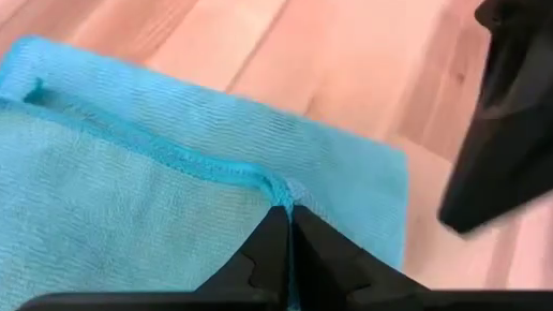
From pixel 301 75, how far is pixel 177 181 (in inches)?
3.73

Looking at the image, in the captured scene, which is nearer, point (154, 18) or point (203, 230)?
point (203, 230)

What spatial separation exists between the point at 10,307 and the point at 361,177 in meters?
0.168

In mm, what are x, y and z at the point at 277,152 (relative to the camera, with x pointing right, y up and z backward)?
(0, 1, -178)

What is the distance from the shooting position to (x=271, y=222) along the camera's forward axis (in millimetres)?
92

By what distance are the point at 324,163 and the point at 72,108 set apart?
128 millimetres

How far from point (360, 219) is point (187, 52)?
131 mm

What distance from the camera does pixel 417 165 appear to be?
0.652 feet

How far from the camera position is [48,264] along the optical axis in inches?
5.47

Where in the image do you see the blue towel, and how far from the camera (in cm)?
(123, 202), 15.3 cm

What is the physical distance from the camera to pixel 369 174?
0.606 ft

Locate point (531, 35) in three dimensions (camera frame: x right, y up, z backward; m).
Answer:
(0.071, 0.033, -0.101)

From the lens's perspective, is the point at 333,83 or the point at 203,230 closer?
the point at 203,230

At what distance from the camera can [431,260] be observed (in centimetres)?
18.2

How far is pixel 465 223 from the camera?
0.105 m

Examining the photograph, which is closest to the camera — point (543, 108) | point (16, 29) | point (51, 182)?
point (543, 108)

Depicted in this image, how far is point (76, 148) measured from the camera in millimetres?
156

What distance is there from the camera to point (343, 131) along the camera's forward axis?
0.196 m
